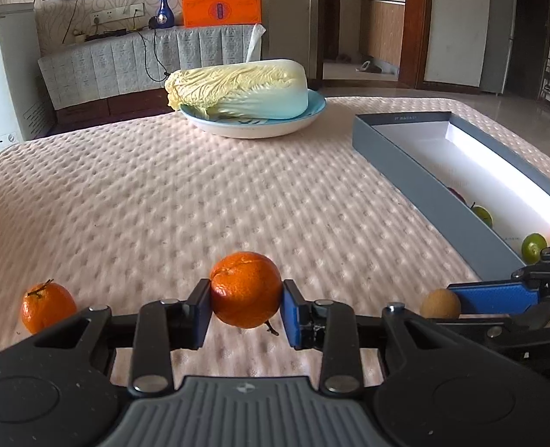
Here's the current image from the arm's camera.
Prompt: Between the point at (138,215) and the point at (219,115), which is at greater depth?
Response: point at (219,115)

Prompt: Between the point at (191,230) and the point at (163,1), which is at greater depth?
Response: point at (163,1)

Prompt: Between the point at (473,30) and the point at (173,28), which is at greater depth?
Response: point at (473,30)

Prompt: Give the 3D distance separating the point at (163,1) and the point at (191,230). [feet] Leave out the unit.
Response: 6.1

Prompt: What's the as-the-crow-flies distance from the point at (473,30) to the point at (138,215) in feet? Leave out the unit.
Response: 10.7

